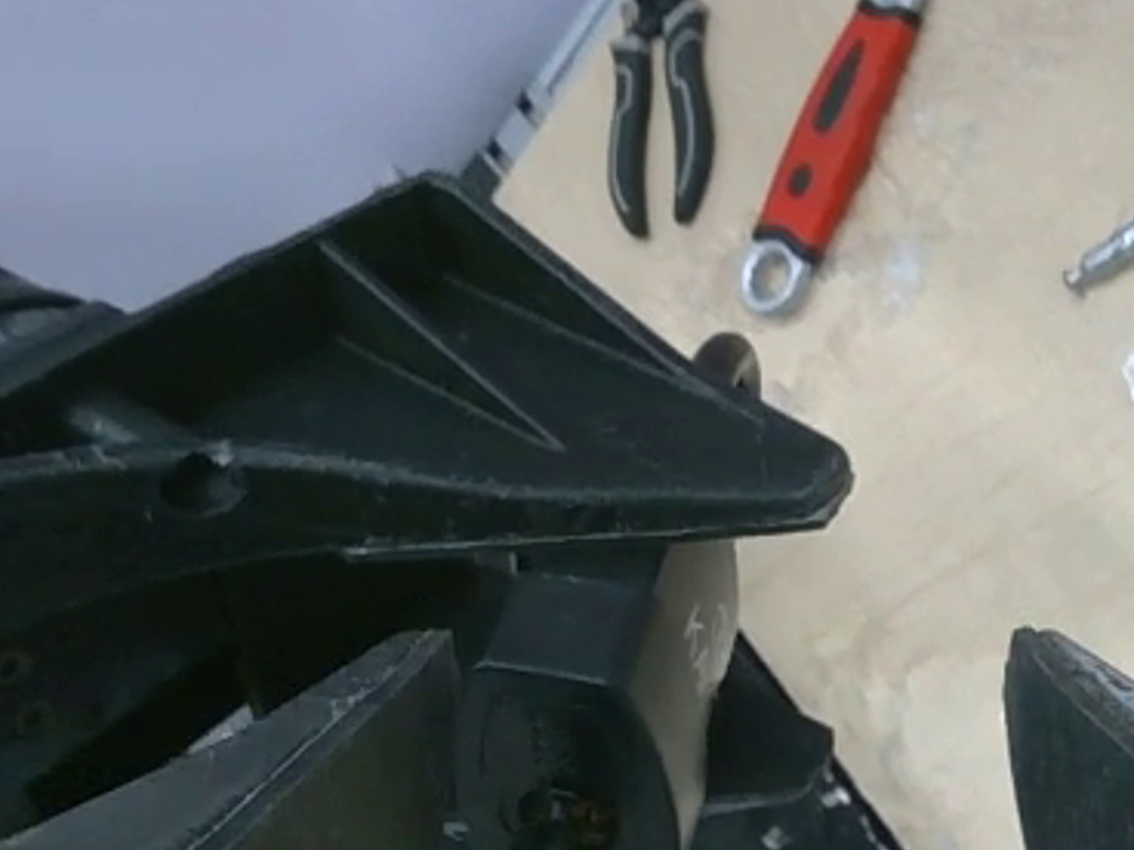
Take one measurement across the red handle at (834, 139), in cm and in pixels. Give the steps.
Actual size ≈ 10.1 cm
Opposite edges: (789, 245), (890, 10)
Size in the image = sqrt((890 - 789)^2 + (245 - 10)^2) = 256 px
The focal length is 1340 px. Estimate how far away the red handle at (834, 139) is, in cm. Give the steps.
Depth = focal length * actual size / size in the image = 1340 * 10.1 / 256 = 52.9 cm
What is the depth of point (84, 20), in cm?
59.1
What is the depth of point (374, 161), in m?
0.718
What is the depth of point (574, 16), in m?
0.728
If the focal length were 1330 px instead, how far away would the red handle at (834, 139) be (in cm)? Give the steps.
Depth = focal length * actual size / size in the image = 1330 * 10.1 / 256 = 52.5 cm
